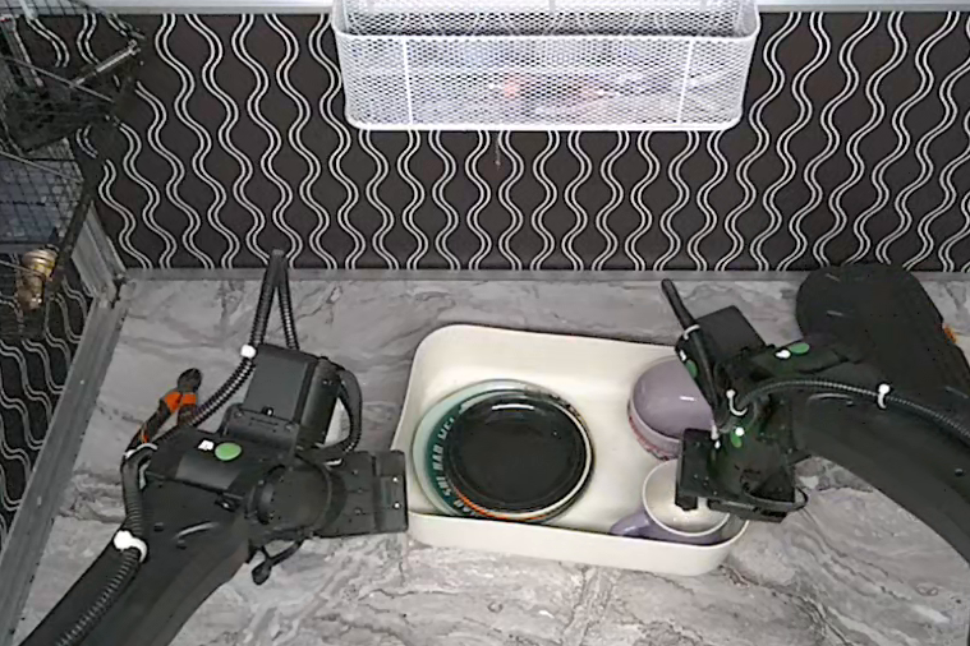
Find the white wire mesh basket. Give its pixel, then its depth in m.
(662, 58), 0.963 m
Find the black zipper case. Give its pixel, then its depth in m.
(904, 313), 1.110 m
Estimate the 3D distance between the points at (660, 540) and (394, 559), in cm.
27.2
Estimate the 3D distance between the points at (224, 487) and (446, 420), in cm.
48.8
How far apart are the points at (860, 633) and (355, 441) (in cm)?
53.7
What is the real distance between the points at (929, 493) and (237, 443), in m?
0.425
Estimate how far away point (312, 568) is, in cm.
97.2
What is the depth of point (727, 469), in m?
0.803
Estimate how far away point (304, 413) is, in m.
0.665
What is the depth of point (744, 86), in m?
0.925
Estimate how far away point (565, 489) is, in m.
0.968
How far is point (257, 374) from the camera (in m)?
0.655
